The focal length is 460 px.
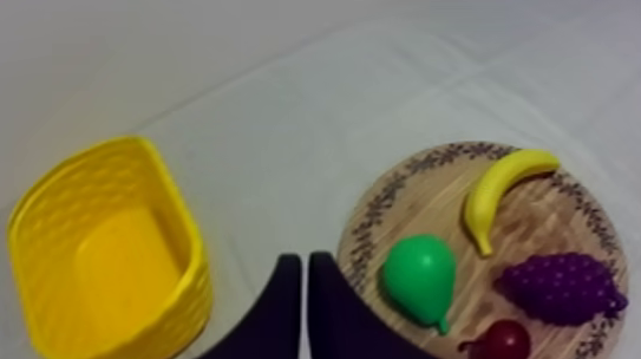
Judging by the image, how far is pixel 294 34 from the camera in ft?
2.354

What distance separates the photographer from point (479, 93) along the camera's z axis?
63.2 cm

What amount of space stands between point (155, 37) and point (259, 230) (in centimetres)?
31.0

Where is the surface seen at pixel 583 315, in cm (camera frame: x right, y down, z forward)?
(26.6, 13.5, 38.9)

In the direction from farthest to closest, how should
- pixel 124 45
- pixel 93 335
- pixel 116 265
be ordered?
pixel 124 45, pixel 116 265, pixel 93 335

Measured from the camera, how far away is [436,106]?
62.5 cm

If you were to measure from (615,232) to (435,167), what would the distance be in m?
0.242

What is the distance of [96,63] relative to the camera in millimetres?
555

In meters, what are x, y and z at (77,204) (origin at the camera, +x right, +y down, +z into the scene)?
(-0.290, 0.030, 0.491)

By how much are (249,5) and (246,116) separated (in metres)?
0.169

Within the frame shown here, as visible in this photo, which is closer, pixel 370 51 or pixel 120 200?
pixel 120 200

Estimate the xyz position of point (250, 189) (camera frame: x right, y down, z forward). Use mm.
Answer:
(-87, 12, 567)

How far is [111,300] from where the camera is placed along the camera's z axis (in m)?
0.469

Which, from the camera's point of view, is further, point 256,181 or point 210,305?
point 256,181

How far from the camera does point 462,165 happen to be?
0.546 m

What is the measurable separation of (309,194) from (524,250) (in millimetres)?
263

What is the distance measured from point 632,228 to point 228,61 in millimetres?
616

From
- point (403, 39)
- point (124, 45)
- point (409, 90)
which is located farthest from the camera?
point (403, 39)

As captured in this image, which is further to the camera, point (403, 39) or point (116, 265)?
point (403, 39)

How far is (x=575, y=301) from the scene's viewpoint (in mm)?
384

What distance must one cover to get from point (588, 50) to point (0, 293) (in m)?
0.995

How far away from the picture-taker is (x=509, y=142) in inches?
22.43

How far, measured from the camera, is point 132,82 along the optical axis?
1.994 ft
